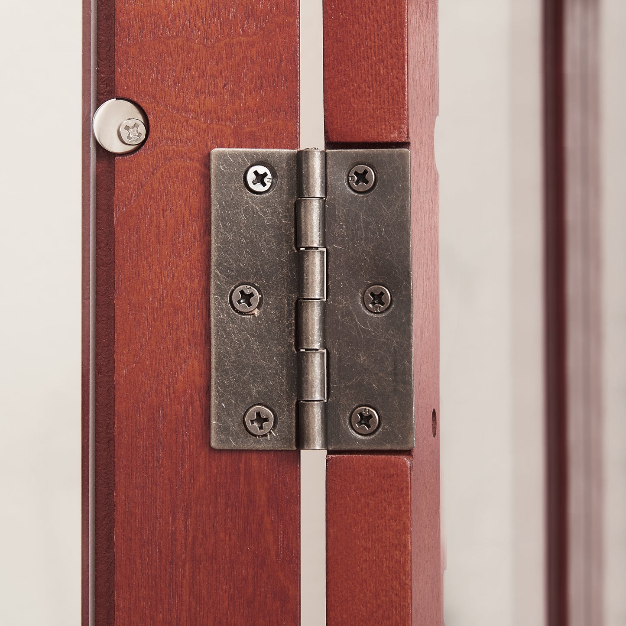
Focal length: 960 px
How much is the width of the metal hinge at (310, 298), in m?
Somewhere near 0.051 metres.

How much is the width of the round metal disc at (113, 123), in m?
Somewhere near 0.014 metres.

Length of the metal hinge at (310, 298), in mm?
It's 75 millimetres long.

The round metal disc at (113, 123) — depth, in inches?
Looks like 9.6 inches.

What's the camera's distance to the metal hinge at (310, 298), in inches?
9.4 inches.

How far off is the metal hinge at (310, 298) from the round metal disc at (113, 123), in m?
approx 0.068 metres

